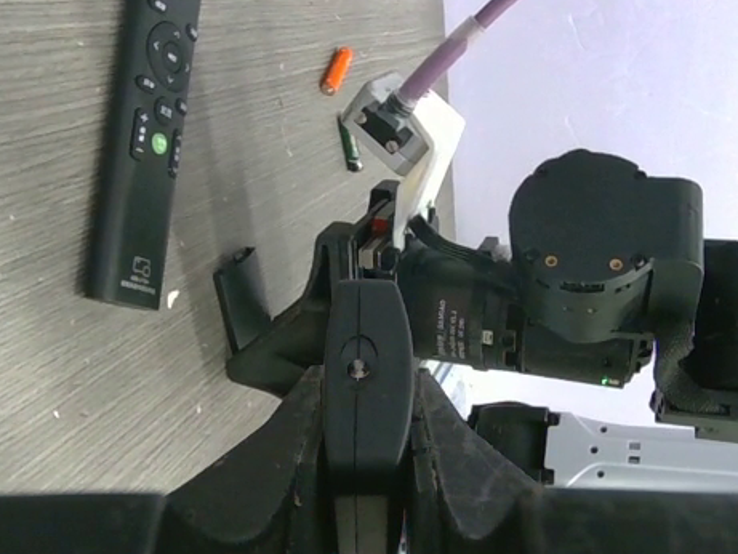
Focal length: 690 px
What's the distance to the spot at 229,61 from the camera position? 37.6cm
What is the distance between the camera and the spot at 700,64? 69.9cm
the spot at 216,247 further from lens than the spot at 497,111
Return a boolean. false
